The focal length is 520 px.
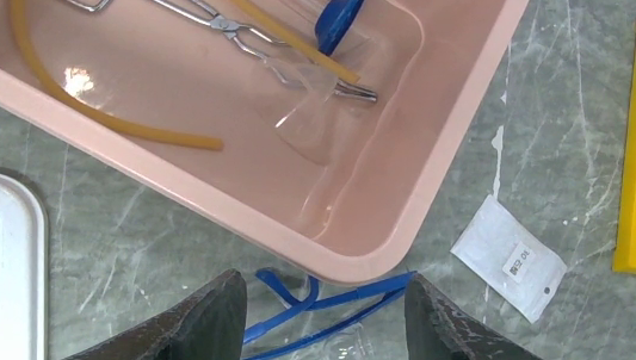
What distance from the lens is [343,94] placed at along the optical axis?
383mm

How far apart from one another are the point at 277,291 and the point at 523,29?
0.300m

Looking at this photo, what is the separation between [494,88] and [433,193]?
0.222 meters

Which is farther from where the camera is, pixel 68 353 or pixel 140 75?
pixel 140 75

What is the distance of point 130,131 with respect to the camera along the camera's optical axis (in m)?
0.346

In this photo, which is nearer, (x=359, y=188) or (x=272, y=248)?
(x=272, y=248)

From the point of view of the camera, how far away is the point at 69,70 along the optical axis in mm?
345

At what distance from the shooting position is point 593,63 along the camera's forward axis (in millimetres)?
451

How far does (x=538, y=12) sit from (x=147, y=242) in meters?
0.368

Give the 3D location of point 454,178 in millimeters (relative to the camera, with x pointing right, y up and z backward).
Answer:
(108, 1, -403)

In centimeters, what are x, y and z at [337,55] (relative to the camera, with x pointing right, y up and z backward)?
(1.5, 9.1, -38.8)

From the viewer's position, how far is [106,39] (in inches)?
13.93

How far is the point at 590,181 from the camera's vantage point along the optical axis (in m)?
0.433

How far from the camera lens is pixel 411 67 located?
365 mm

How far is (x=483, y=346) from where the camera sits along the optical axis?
0.286 ft

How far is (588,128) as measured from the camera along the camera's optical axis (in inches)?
17.34

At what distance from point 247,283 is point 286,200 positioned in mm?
63

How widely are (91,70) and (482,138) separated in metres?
0.291

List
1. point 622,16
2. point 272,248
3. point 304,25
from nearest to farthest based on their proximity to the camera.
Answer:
point 272,248 < point 304,25 < point 622,16

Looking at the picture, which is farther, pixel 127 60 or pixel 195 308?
pixel 127 60

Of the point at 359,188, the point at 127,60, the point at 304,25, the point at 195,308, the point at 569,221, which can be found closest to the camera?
the point at 195,308

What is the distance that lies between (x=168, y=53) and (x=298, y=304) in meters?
0.192

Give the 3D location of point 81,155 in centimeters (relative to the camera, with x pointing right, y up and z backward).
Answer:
(-15.2, 1.5, -34.2)
